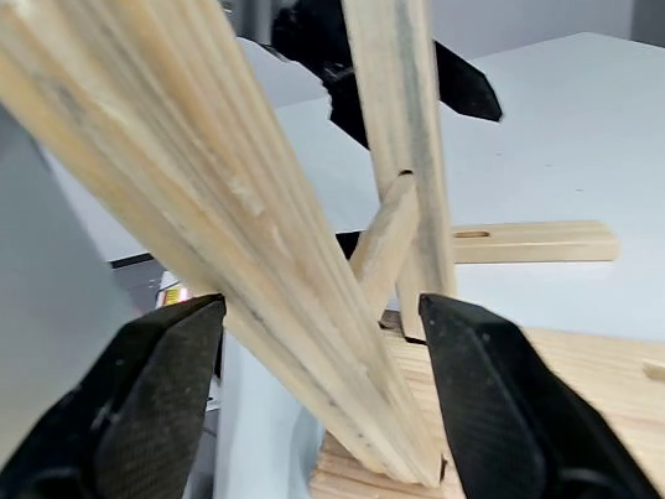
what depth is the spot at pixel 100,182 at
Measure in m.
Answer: about 0.081 m
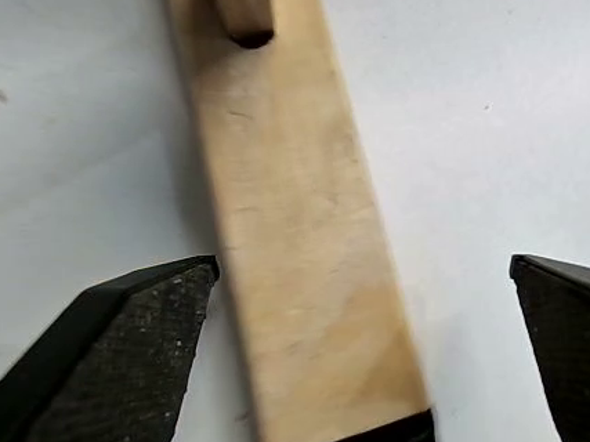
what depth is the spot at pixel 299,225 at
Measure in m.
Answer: about 0.099 m
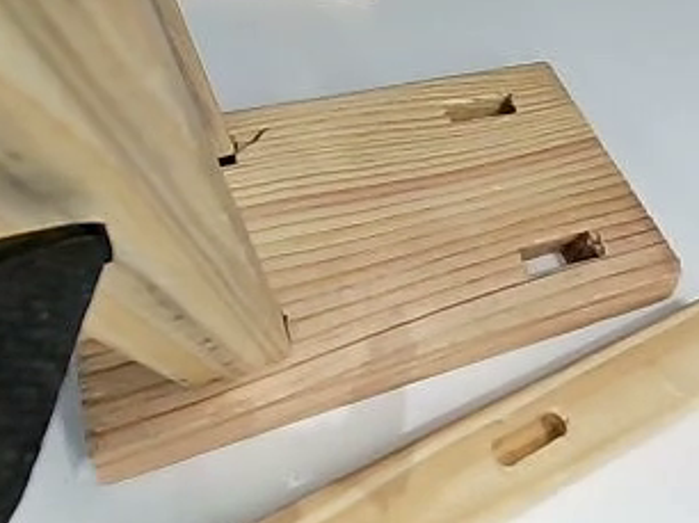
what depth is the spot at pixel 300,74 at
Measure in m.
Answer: about 0.343 m
